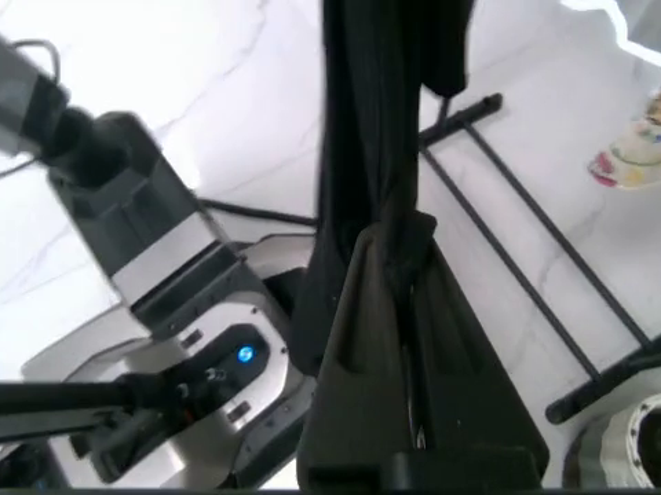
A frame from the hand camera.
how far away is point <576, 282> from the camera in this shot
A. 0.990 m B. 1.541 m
A. 0.990 m
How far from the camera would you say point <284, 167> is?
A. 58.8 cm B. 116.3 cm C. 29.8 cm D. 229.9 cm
B. 116.3 cm
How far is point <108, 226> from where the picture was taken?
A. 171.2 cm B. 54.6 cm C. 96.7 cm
B. 54.6 cm
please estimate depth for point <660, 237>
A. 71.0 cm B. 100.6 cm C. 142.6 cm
B. 100.6 cm
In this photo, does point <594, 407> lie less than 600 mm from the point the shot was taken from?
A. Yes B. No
B. No
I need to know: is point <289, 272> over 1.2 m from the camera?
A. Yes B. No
B. No
